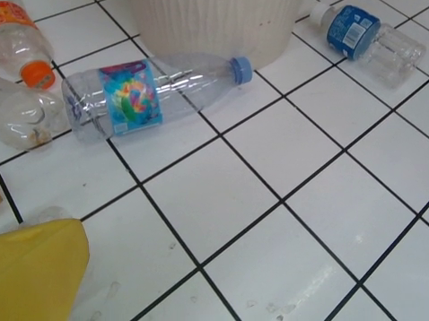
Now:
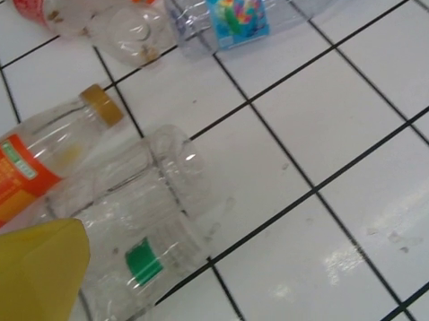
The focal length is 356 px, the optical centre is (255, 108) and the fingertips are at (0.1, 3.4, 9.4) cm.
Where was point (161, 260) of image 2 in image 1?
out of view
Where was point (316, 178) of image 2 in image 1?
[201, 256]
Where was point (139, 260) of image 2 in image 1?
out of view
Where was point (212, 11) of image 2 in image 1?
[109, 100]
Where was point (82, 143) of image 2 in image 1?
out of view
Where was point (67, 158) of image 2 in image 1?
out of view
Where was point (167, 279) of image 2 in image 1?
out of view
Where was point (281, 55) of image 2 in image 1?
[172, 141]
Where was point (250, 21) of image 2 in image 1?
[145, 110]
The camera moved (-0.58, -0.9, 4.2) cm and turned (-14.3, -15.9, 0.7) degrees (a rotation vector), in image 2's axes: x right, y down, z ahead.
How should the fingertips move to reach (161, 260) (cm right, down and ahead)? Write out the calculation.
Match in image 1: out of view, so can't triangulate
Depth ~ 23.5 cm
Right of the camera = (x - centre x) * depth / focal length = (161 - 255) * 23.5 / 356 = -6.2 cm
Down from the camera = (y - centre y) * depth / focal length = (260 - 108) * 23.5 / 356 = 10.0 cm
Offset = (right, down, depth) - fingertips = (-6.2, 10.0, 23.5) - (0.1, 3.4, 9.4) = (-6.3, 6.6, 14.1) cm
If I closed now, would that point be between the fingertips? no
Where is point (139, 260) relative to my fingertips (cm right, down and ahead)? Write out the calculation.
Match in image 1: out of view, so can't triangulate
Depth ~ 23.6 cm
Right of the camera ~ -7.8 cm
Down from the camera ~ 10.2 cm
Offset = (right, down, depth) - fingertips = (-7.8, 10.2, 23.6) - (0.1, 3.4, 9.4) = (-7.9, 6.8, 14.2) cm
If I closed now, would that point be between the fingertips? no
